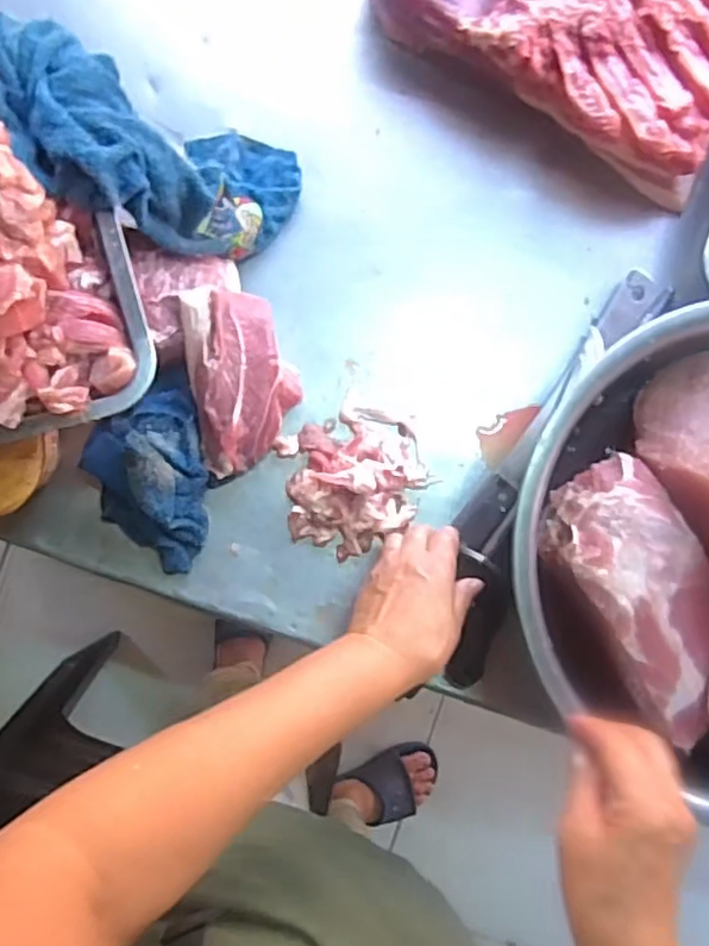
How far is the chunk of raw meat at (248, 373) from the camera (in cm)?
58.1
